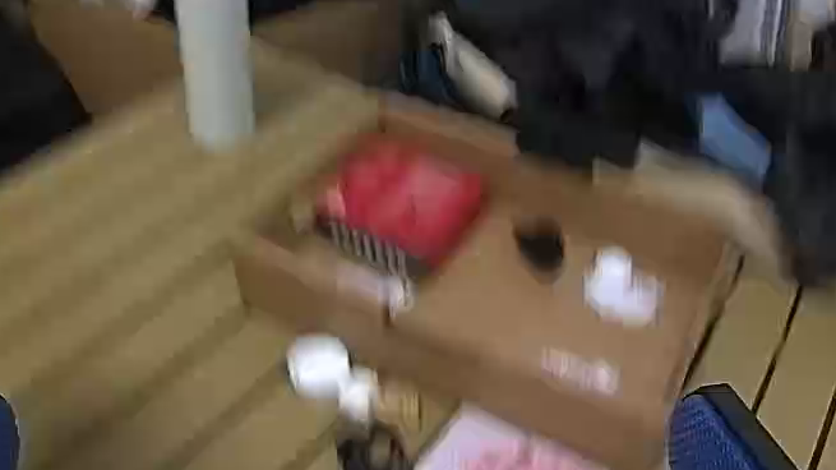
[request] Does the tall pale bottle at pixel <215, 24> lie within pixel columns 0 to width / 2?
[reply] Yes.
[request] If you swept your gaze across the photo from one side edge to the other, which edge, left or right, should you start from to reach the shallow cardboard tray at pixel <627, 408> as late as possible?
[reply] Left.
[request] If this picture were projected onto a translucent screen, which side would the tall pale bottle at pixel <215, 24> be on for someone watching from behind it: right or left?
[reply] Right.
